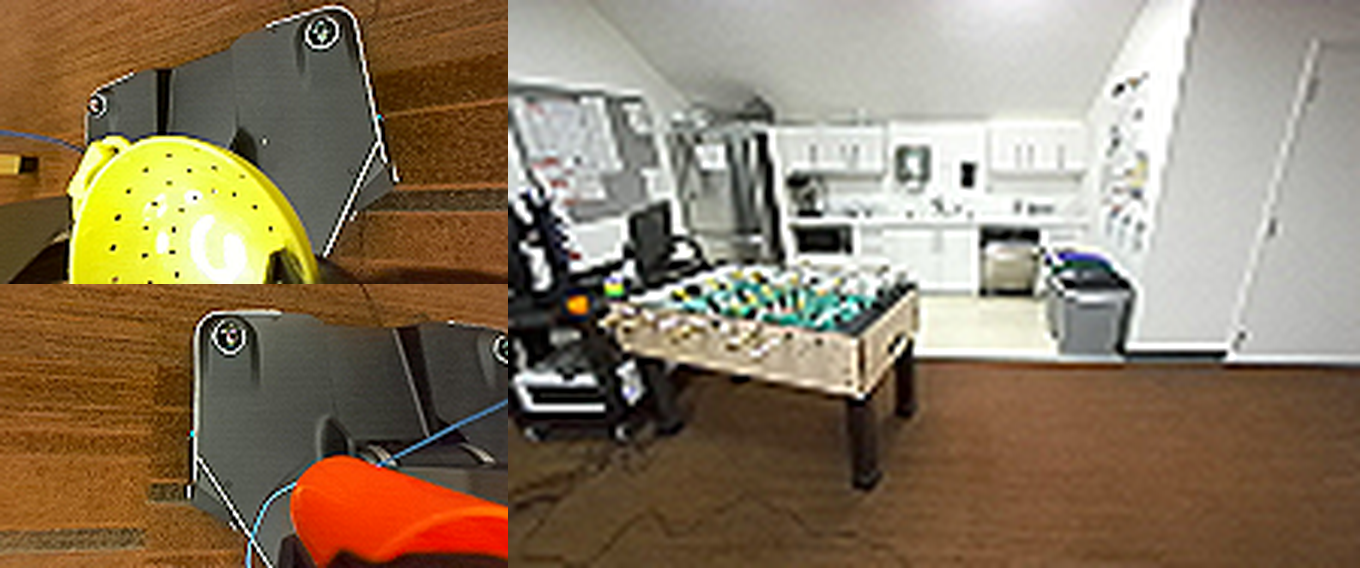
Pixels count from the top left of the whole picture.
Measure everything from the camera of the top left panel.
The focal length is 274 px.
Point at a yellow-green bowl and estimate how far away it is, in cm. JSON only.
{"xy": [182, 218], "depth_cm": 15.4}
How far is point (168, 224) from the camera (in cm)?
15.2
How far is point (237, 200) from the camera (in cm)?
14.5
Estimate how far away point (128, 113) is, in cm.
63.2
